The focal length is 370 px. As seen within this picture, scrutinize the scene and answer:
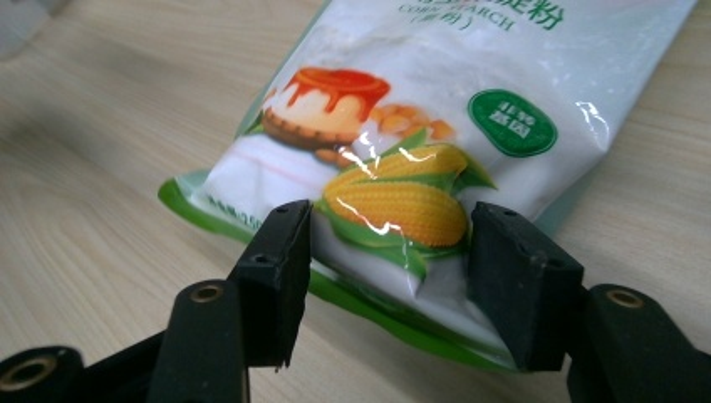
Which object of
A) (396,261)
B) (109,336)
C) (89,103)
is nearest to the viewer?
(396,261)

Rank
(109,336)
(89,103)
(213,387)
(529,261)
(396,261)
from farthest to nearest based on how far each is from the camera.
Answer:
(89,103), (109,336), (396,261), (529,261), (213,387)

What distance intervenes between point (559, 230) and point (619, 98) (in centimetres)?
4.5

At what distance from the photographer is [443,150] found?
0.309 feet

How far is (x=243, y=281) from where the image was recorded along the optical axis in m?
0.067

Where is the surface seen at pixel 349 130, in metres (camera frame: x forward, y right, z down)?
(0.105, -0.002, -0.020)

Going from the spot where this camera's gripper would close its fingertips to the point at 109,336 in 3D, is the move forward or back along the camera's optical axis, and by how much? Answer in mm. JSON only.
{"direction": "forward", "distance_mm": 48}

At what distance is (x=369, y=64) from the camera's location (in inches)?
4.64

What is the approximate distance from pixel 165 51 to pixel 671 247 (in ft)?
0.918

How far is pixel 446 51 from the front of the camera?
0.117m

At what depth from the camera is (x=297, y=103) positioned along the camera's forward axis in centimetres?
11.7

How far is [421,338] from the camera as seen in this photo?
0.100 m

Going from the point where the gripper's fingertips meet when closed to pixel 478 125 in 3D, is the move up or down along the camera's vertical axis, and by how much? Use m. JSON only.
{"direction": "up", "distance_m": 0.028}

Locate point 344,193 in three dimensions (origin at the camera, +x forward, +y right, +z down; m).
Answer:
(0.086, -0.002, -0.002)

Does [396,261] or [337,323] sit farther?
[337,323]

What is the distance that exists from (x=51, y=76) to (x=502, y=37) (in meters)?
0.321

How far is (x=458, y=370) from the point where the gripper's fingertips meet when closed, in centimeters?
5.2

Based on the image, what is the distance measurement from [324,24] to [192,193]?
82mm

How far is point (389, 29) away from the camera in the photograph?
0.435ft

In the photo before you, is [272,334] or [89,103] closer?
[272,334]

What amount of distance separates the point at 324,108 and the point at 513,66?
0.061 m

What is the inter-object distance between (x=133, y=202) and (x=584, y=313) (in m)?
0.202

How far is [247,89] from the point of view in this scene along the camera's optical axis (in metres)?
0.197

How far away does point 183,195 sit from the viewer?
0.126 m

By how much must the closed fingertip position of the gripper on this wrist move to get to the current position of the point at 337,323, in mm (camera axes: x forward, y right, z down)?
(18, -15, 37)

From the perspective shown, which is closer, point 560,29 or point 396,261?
point 396,261

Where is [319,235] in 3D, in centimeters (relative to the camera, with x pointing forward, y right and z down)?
(8.7, -0.8, 0.8)
